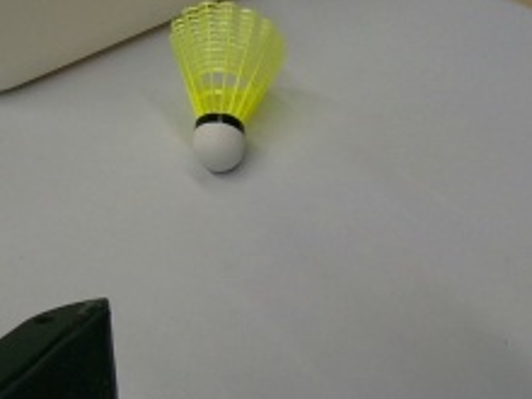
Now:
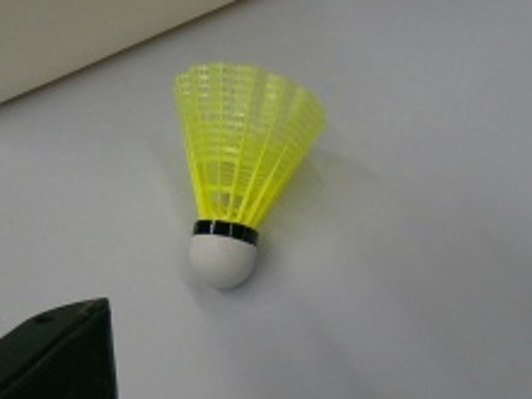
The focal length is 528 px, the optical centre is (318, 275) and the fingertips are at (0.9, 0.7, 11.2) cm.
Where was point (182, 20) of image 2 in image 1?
[168, 17]
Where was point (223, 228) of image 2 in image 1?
[217, 118]
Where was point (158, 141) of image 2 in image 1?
[156, 95]
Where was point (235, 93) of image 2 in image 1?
[219, 21]
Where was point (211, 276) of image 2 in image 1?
[210, 156]
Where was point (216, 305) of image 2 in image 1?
[216, 187]
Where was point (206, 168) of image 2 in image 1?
[201, 79]
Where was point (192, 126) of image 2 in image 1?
[187, 53]
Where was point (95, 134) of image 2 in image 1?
[103, 96]
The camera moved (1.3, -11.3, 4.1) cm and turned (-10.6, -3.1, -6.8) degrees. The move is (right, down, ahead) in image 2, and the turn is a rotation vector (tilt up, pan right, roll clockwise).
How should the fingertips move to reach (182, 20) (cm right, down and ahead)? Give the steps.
Match in image 1: (168, 17)
Lens distortion: small
Corrected for the turn = (168, 17) rotated by (10.6, 3.1, 6.8) degrees = (223, -130)
Parallax in y = -130 - 20 = -150 px
Pixels from centre = -130 - 275 = -405 px
Depth = (focal length × move down - pixels from centre × move ahead) / parallax = (528 × (-11.3) - (-405) × 4.1) / (-150) = (-5966.4 - (-1660.5)) / (-150) = -4305.9 / (-150) = 28.7 cm
Right of the camera = (x - centre x) × depth / focal length = (182 - 318) × 28.7 / 528 = -7.4 cm
Down from the camera = (y - centre y) × depth / focal length = (20 - 275) × 28.7 / 528 = -13.9 cm
Offset = (right, down, depth) - fingertips = (-7.4, -13.9, 28.7) - (0.9, 0.7, 11.2) = (-8.3, -14.6, 17.5) cm
Between the fingers? no
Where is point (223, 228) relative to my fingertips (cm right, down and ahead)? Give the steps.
Match in image 1: (217, 118)
Lens distortion: small
Corrected for the turn = (217, 118) rotated by (10.6, 3.1, 6.8) degrees = (266, -4)
Parallax in y = -4 - 228 = -232 px
Pixels from centre = -4 - 275 = -279 px
Depth = (focal length × move down - pixels from centre × move ahead) / parallax = (528 × (-11.3) - (-279) × 4.1) / (-232) = (-5966.4 - (-1143.9)) / (-232) = -4822.5 / (-232) = 20.8 cm
Right of the camera = (x - centre x) × depth / focal length = (223 - 318) × 20.8 / 528 = -3.7 cm
Down from the camera = (y - centre y) × depth / focal length = (228 - 275) × 20.8 / 528 = -1.9 cm
Offset = (right, down, depth) - fingertips = (-3.7, -1.9, 20.8) - (0.9, 0.7, 11.2) = (-4.6, -2.6, 9.6) cm
Between the fingers? no
